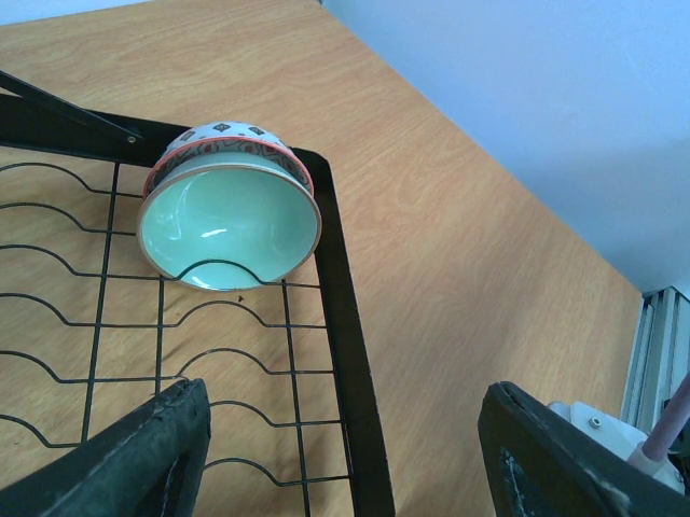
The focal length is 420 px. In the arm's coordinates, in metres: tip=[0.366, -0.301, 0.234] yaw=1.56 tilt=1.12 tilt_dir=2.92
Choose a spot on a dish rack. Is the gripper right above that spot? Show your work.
Dish rack: pixel (49, 124)
Spot straight below the gripper: (202, 497)
Gap right in the picture ≈ -0.160 m
Gap up in the picture ≈ 0.216 m
Picture right, in the arm's axes = (cos(yaw), sin(yaw)) = (cos(1.56), sin(1.56)) = (0.011, 1.000)
Picture up, in the arm's axes = (-sin(yaw), cos(yaw)) = (-1.000, 0.011)
Move = gap right · picture right + gap up · picture up = -0.160 · (0.011, 1.000) + 0.216 · (-1.000, 0.011) = (-0.218, -0.158) m
New position = tip + move = (0.366, -0.301) + (-0.218, -0.158) = (0.148, -0.459) m
Distance to move = √((-0.218)² + (-0.158)²) = 0.269 m
Lined up (within 0.02 m)? 0.269 ≥ 0.02, so no
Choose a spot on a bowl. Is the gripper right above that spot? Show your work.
Bowl: pixel (229, 223)
Spot straight below the gripper: (202, 497)
Gap right in the picture ≈ -0.024 m, ignoring height (the point only appears right of the landing spot because of the viewpoint)
Gap up in the picture ≈ 0.175 m
Picture right, in the arm's axes = (cos(yaw), sin(yaw)) = (cos(1.56), sin(1.56)) = (0.011, 1.000)
Picture up, in the arm's axes = (-sin(yaw), cos(yaw)) = (-1.000, 0.011)
Move = gap right · picture right + gap up · picture up = -0.024 · (0.011, 1.000) + 0.175 · (-1.000, 0.011) = (-0.175, -0.022) m
New position = tip + move = (0.366, -0.301) + (-0.175, -0.022) = (0.191, -0.323) m
Distance to move = √((-0.175)² + (-0.022)²) = 0.176 m
Lined up (within 0.02 m)? 0.176 ≥ 0.02, so no
